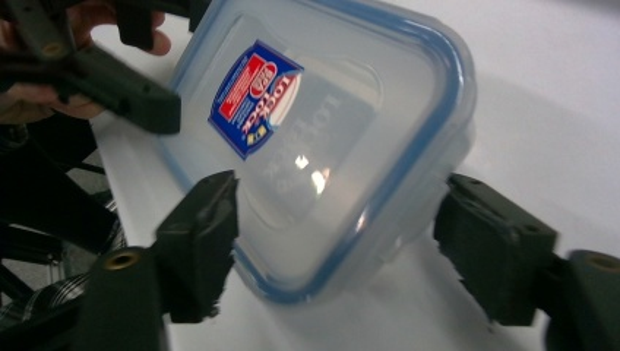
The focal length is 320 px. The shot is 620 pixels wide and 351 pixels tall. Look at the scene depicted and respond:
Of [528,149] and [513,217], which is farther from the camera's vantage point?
[528,149]

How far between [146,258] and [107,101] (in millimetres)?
84

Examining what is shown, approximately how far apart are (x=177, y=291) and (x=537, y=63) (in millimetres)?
167

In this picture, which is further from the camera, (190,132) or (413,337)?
(190,132)

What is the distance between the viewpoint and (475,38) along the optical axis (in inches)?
6.23

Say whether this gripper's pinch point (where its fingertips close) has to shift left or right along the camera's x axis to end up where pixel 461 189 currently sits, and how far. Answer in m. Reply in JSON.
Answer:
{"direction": "right", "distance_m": 0.032}

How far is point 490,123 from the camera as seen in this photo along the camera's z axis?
0.452 feet

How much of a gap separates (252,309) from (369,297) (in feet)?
0.18

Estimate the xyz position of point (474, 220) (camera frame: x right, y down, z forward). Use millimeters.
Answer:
(40, 11, 76)

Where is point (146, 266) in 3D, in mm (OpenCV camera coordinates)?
(-33, 19, 65)

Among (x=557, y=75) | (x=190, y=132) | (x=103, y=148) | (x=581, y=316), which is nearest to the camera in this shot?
(x=581, y=316)

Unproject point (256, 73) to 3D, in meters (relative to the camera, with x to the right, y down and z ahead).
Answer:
(-0.025, -0.047, 0.148)

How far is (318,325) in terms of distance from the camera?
0.13 metres

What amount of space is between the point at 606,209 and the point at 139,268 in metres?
0.14

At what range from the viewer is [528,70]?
14.1cm

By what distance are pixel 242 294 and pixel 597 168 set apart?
153mm

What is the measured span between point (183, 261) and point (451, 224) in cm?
6.8

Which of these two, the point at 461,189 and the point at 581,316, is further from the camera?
the point at 461,189

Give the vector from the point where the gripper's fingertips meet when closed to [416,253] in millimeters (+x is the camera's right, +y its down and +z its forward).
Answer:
(34, 25, 15)

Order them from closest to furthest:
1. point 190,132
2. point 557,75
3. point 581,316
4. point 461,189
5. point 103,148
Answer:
1. point 581,316
2. point 461,189
3. point 557,75
4. point 190,132
5. point 103,148

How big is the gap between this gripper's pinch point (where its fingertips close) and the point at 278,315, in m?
0.06

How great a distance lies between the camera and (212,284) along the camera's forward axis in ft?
0.26

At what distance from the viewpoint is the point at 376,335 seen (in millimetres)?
121

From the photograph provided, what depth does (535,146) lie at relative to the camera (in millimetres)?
127

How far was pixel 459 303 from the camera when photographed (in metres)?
0.12

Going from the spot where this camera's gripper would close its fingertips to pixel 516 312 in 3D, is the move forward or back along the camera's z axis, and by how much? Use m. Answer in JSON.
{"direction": "back", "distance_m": 0.044}

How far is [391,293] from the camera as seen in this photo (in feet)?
0.41
